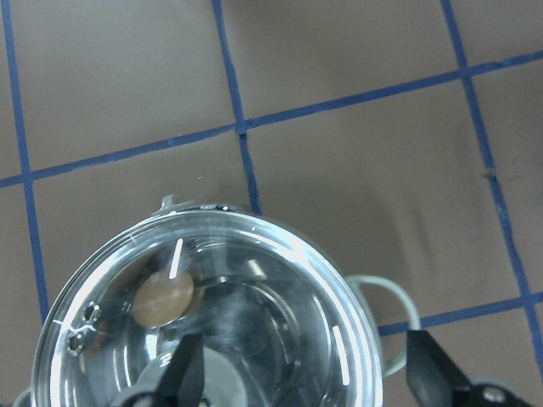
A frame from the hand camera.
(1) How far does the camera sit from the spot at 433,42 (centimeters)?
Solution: 41.7
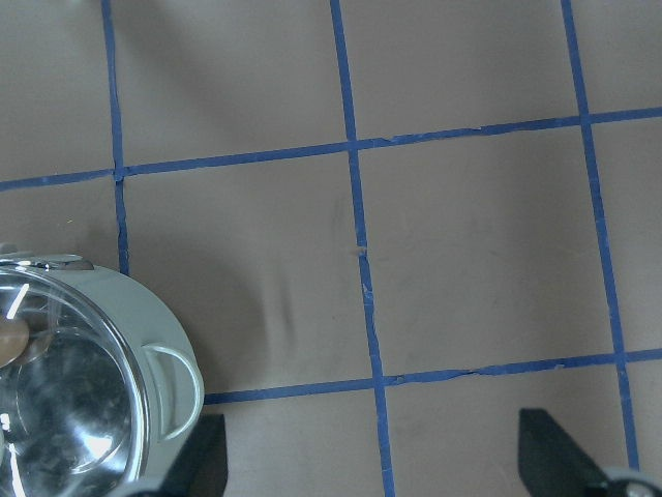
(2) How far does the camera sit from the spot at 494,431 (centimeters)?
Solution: 46.4
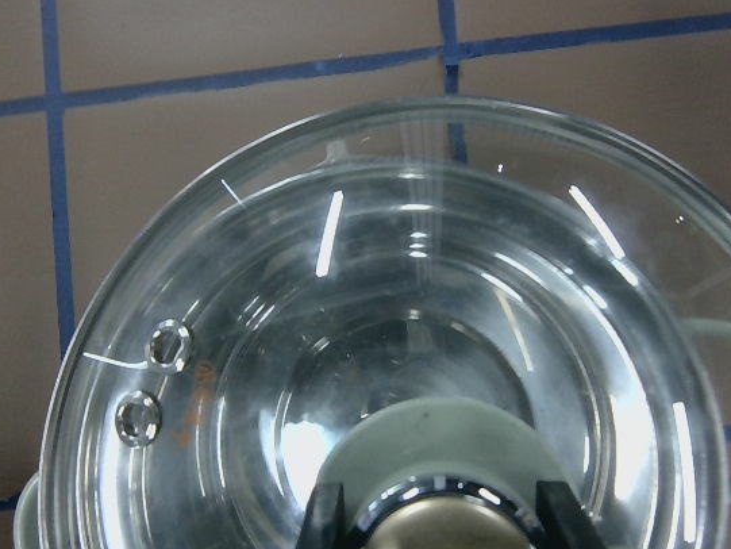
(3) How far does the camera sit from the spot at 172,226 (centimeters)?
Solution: 22.2
